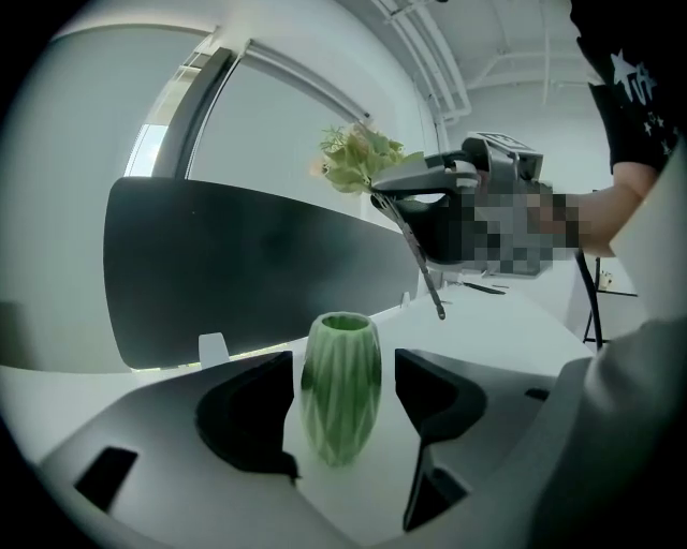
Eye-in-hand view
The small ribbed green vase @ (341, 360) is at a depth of 7.1cm.
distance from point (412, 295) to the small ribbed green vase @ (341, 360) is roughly 59.8cm
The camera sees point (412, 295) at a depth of 60.2cm.
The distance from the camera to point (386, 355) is 25.6cm.
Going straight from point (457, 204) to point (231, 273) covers 27.8cm.
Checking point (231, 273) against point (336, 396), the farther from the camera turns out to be point (231, 273).
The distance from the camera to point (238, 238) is 19.8cm.
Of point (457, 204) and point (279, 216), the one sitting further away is point (279, 216).
